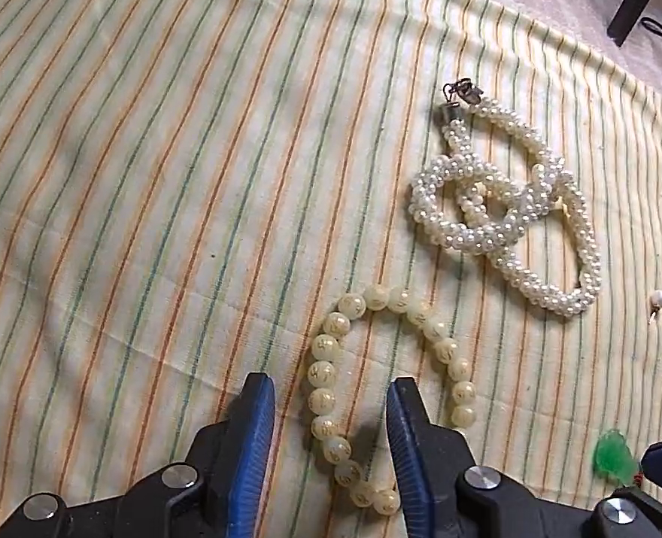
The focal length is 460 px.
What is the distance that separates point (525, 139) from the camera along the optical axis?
175 millimetres

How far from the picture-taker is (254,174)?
13.9 cm

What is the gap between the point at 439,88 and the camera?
172 mm

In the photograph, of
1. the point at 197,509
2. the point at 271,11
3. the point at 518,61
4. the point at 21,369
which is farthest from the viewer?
the point at 518,61

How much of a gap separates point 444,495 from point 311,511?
57 mm

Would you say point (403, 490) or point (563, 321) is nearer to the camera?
point (403, 490)

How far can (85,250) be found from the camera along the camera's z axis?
118mm

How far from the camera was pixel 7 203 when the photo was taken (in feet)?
0.370

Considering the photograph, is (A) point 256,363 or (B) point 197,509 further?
(A) point 256,363

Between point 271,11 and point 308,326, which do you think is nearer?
point 308,326

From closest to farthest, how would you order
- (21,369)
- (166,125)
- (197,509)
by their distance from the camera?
(197,509)
(21,369)
(166,125)

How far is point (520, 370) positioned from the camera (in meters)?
0.147

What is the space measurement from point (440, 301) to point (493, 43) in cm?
12.8

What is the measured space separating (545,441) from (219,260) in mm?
125

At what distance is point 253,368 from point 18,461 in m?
0.073

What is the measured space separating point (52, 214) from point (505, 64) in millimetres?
190

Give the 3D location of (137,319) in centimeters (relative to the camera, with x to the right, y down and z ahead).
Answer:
(-5.2, 1.4, 11.8)

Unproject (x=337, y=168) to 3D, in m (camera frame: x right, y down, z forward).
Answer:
(0.002, -0.032, 0.148)

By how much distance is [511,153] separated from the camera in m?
0.173

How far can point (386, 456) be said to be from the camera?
0.128m

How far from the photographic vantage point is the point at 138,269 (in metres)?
0.121

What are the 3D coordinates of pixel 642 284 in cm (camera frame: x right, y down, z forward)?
(14.2, 0.7, 17.8)
